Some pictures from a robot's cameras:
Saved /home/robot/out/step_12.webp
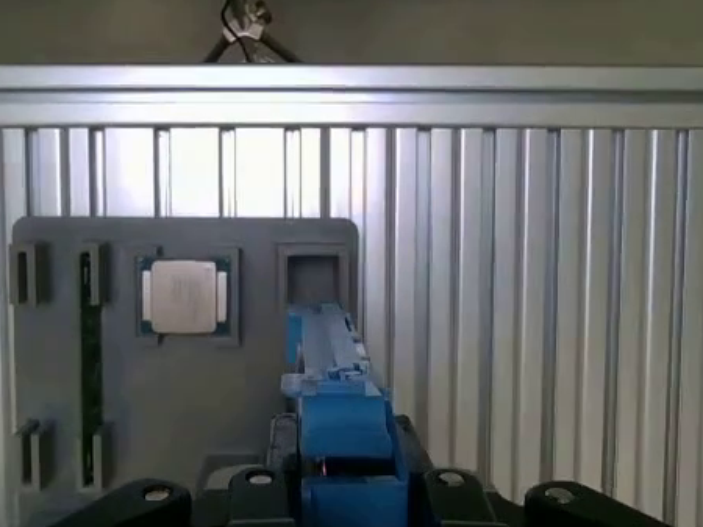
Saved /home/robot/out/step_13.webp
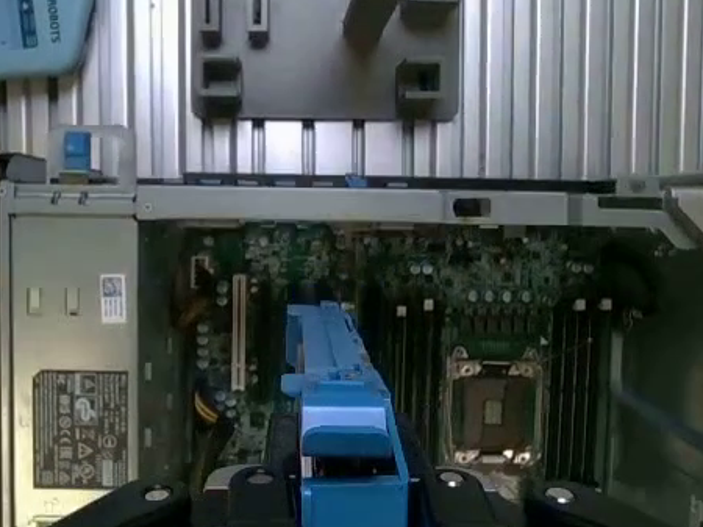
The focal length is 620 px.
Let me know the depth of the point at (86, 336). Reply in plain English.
The point at (86, 336) is at a depth of 310 mm.
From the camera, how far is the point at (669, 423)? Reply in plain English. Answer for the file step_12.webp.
Along the camera's viewing axis, the point at (669, 423) is 410 mm out.
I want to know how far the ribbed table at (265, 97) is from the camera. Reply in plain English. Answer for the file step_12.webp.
By my estimate, the ribbed table at (265, 97) is 365 mm from the camera.
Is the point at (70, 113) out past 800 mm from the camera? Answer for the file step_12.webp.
no
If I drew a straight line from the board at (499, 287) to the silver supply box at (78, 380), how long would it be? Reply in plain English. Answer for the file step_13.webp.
Straight-line distance, the board at (499, 287) to the silver supply box at (78, 380): 313 mm.
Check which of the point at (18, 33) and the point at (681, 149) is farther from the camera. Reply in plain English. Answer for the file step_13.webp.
Comparing how far the point at (18, 33) and the point at (681, 149) are from the camera, the farther is the point at (681, 149).
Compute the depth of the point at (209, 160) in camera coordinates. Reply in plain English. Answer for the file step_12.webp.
Looking through the camera, the point at (209, 160) is about 363 mm away.
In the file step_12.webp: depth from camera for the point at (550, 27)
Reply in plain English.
The distance between the lens and the point at (550, 27) is 1205 mm.
